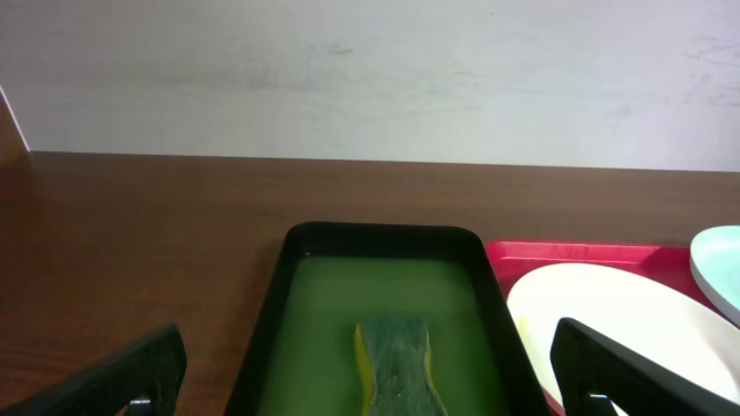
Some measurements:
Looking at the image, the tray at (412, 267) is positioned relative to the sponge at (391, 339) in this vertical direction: up.
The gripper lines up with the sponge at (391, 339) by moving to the right.
